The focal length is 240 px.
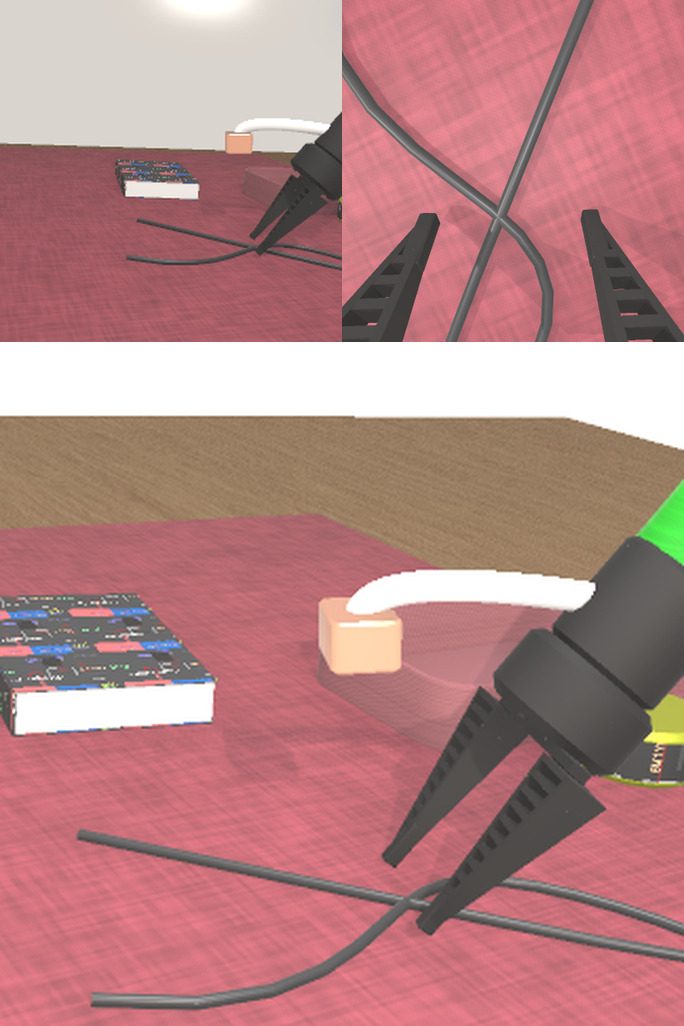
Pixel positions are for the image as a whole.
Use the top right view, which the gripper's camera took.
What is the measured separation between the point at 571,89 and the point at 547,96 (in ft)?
0.041

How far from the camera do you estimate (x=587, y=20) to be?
0.328 feet

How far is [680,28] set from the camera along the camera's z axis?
0.094 metres

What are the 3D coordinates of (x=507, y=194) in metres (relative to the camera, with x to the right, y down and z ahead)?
(-0.001, 0.010, 0.107)

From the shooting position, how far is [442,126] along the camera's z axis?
0.115 metres

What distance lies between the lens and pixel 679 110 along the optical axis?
0.097 meters

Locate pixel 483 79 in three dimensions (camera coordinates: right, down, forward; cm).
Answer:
(-1.2, -4.1, 10.9)

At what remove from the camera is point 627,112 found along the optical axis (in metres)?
0.101

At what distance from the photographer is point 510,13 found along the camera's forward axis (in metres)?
0.105

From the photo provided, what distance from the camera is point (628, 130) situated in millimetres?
102

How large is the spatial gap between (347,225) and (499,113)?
0.091 meters

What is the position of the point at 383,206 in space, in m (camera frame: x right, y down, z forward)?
(-0.060, 0.017, 0.123)

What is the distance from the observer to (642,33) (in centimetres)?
9.7

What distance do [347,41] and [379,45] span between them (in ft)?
0.049

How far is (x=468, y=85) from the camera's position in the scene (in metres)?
0.111
